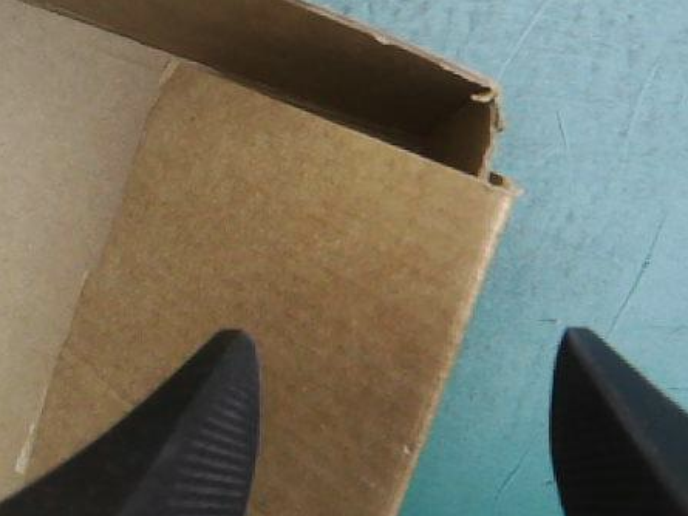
What's nearer the camera in this picture, the spot at pixel (359, 246) or the spot at pixel (540, 47)?
[A] the spot at pixel (540, 47)
[B] the spot at pixel (359, 246)

B

How far is it from the spot at pixel (300, 268) over to the spot at pixel (354, 417)?
[A] 1.4 in
[B] 3.2 in
[C] 2.1 in

A

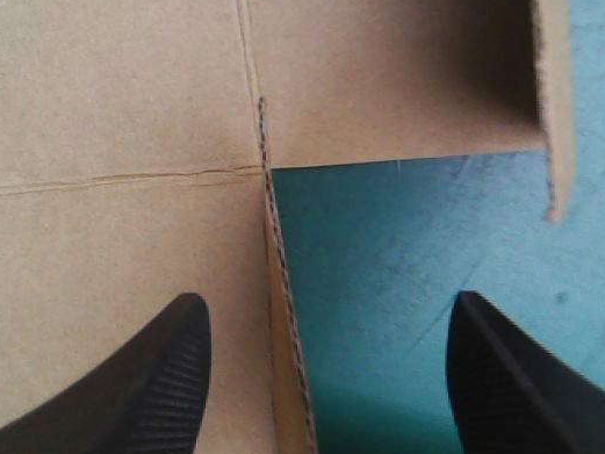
How far is it from the spot at pixel (412, 424) over to the spot at pixel (265, 150)?
[A] 10.0 in
[B] 1.0 in
[C] 4.6 in
[D] 2.1 in

C

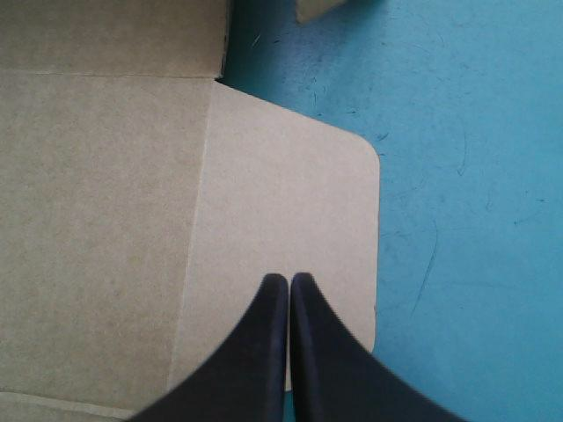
How far is it from the spot at pixel (549, 359) over to the spot at pixel (79, 183)?
[A] 3.5 in
[B] 10.0 in
[C] 16.8 in
[D] 6.0 in

B

